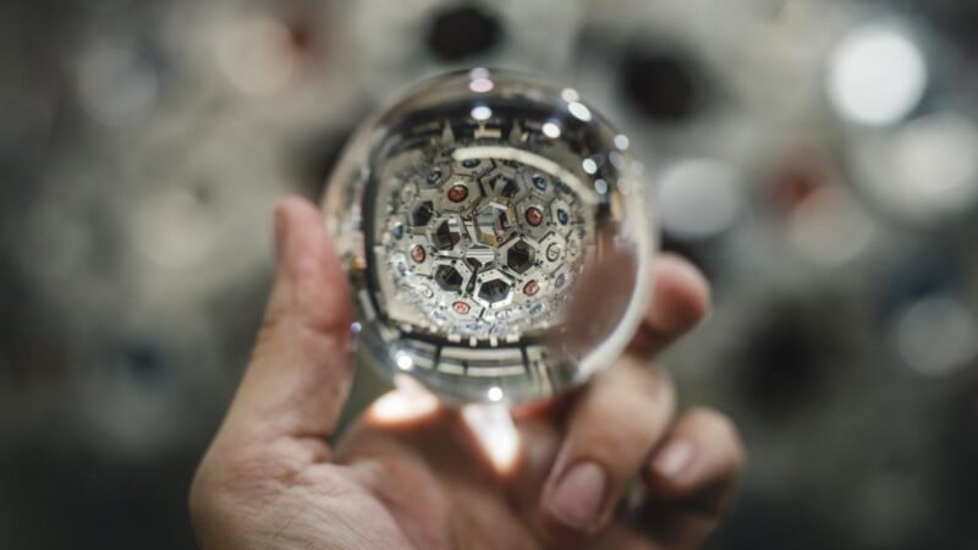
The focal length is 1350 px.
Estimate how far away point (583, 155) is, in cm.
32.7
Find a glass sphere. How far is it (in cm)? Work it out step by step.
Position in the image: (492, 237)
Endpoints: (413, 91), (570, 386)
Span in pixels = sqrt((570 - 413)^2 + (386 - 91)^2) = 334 px
Physical span: about 8.0 cm
Distance = focal length * physical span / span in pixels = 1350 * 8.0 / 334 = 32.3 cm
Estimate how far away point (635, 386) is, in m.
0.385
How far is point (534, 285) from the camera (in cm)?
31.8
